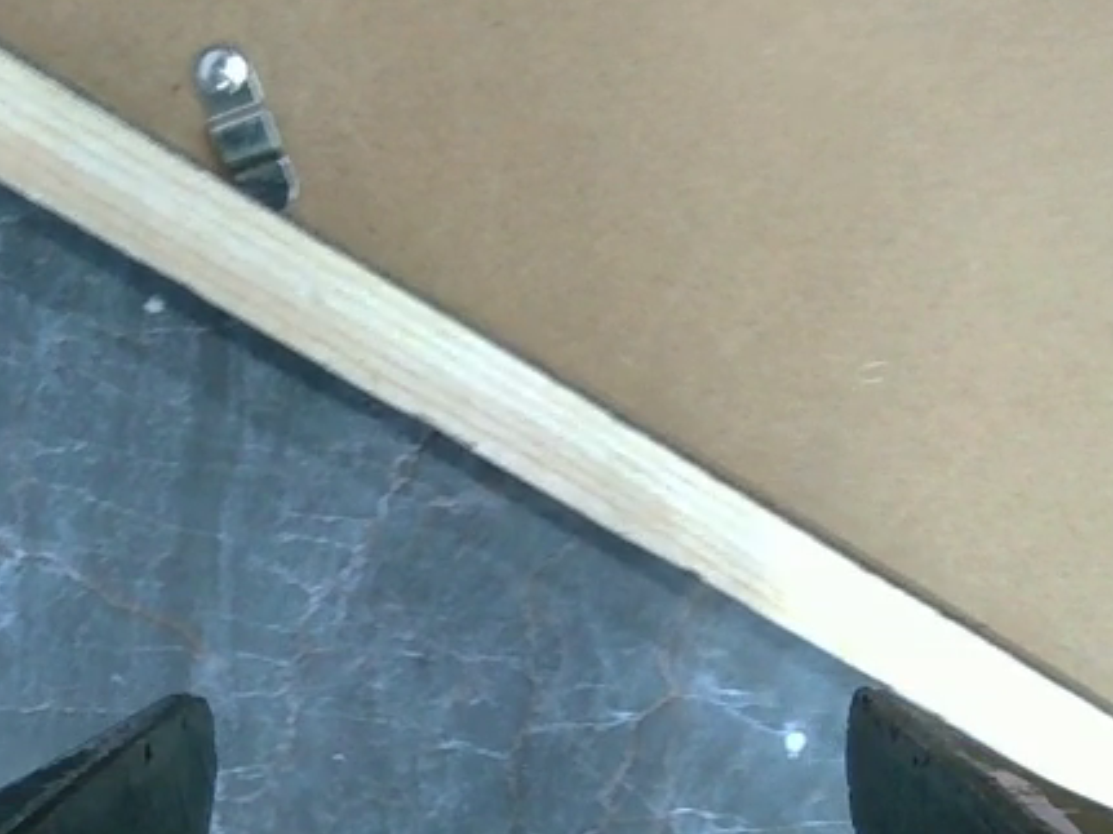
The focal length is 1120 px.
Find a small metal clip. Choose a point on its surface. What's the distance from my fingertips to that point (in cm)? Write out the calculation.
Where the fingertips would meet: at (525, 719), depth ≈ 14.9 cm
Small metal clip: at (228, 86), depth ≈ 15.0 cm
Ahead = object depth - fingertip depth = 15.0 - 14.9 = 0.1 cm
Right of the fingertips ≈ -4.0 cm
Down from the fingertips ≈ -8.5 cm
Total distance = √(ahead² + right² + down²) = √(0.1² + (-4.0)² + (-8.5)²) = 9.4 cm
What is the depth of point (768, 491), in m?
0.18
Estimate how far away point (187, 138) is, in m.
0.15
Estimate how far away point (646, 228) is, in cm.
16.3
